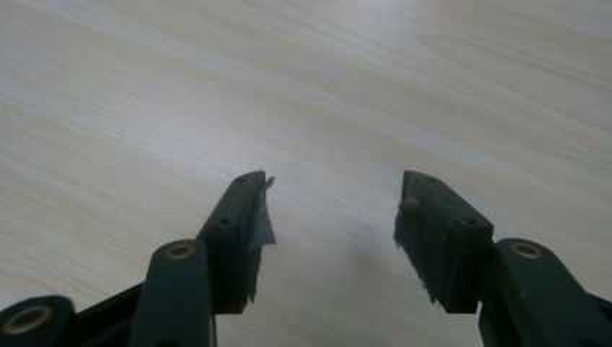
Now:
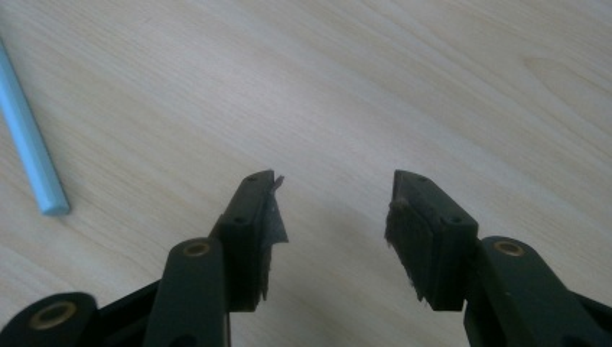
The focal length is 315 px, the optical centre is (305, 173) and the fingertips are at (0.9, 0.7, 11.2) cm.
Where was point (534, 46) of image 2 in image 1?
[427, 25]
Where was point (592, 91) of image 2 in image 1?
[488, 55]
